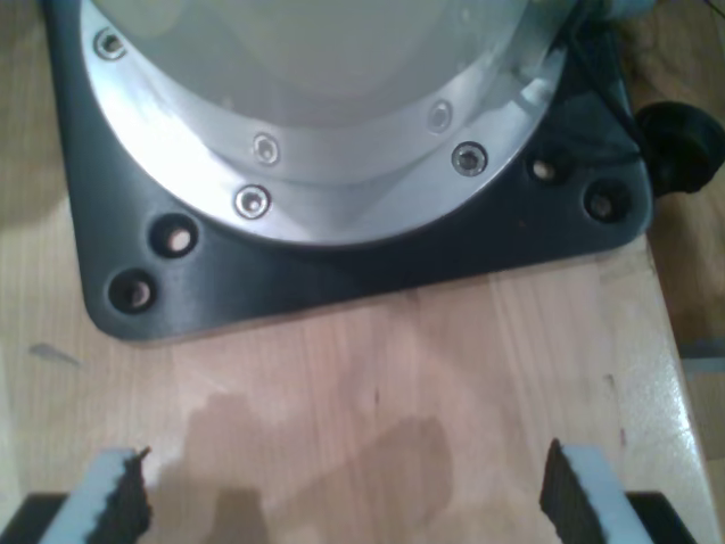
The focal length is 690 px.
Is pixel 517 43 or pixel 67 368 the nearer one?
pixel 517 43

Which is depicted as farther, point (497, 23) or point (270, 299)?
point (270, 299)

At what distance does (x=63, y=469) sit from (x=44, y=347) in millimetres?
31

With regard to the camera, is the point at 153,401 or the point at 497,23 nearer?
the point at 497,23

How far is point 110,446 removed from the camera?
6.96 inches

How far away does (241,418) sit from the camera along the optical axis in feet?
0.58

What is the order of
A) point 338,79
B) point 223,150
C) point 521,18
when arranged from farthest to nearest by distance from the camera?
point 223,150 → point 521,18 → point 338,79

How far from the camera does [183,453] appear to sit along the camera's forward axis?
6.95 inches

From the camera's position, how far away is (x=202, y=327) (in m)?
0.18

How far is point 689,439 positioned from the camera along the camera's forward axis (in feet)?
0.58

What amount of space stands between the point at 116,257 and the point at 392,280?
0.07 m

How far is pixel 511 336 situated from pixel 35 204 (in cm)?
13.0

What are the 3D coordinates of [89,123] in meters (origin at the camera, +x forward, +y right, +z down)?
(0.182, -0.071, -0.039)

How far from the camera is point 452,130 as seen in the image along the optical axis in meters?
0.17

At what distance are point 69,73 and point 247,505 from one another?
0.397ft

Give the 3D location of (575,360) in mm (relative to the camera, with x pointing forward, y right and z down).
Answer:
(179, 55, 23)

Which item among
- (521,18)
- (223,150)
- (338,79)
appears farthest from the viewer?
(223,150)

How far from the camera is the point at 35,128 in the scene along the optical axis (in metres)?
0.19

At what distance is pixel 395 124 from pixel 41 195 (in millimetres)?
100

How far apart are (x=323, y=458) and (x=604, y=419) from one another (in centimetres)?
7.2

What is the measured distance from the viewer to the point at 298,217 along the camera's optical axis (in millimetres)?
169

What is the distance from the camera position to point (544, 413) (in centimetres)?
17.8

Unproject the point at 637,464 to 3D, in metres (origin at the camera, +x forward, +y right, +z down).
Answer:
(0.176, 0.069, 0.049)
